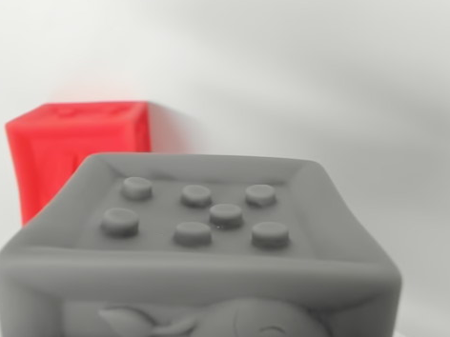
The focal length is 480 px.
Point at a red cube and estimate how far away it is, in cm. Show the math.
Location: (51, 138)
Opposite edges: (16, 172), (138, 102)
Apparent size = √((138 − 16)² + (172 − 102)²) = 141 px
Actual size ≈ 6.8 cm
Depth = focal length × actual size ÷ apparent size = 480 × 6.8 ÷ 141 = 23.1 cm
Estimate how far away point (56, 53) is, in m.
0.248
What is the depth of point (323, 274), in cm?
7.0
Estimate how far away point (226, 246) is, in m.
0.076
